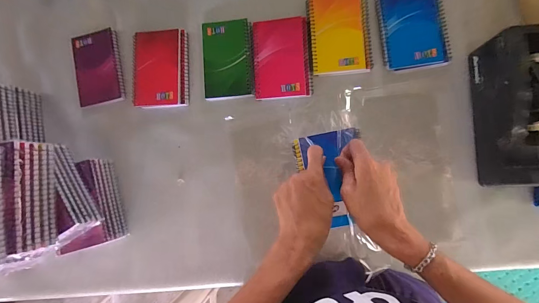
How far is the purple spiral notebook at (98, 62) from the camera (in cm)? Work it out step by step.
Edges: (92, 32), (103, 103)
Real span ≈ 12.8 cm
Span in the image = √((103 − 92)² + (103 − 32)²) = 72 px
Focal length ≈ 290 px
Depth = focal length × real span ÷ span in the image = 290 × 12.8 ÷ 72 = 51.6 cm
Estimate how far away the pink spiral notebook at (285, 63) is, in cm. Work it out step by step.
Edges: (282, 18), (282, 98)
Real span ≈ 13.0 cm
Span in the image = 98 − 18 = 80 px
Depth = focal length × real span ÷ span in the image = 290 × 13.0 ÷ 80 = 47.1 cm
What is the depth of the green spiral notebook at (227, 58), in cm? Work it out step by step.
Edges: (225, 21), (229, 97)
Real span ≈ 13.0 cm
Span in the image = √((229 − 225)² + (97 − 21)²) = 76 px
Depth = focal length × real span ÷ span in the image = 290 × 13.0 ÷ 76 = 49.6 cm
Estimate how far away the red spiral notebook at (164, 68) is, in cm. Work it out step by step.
Edges: (161, 30), (161, 107)
Real span ≈ 13.3 cm
Span in the image = 107 − 30 = 77 px
Depth = focal length × real span ÷ span in the image = 290 × 13.3 ÷ 77 = 50.1 cm
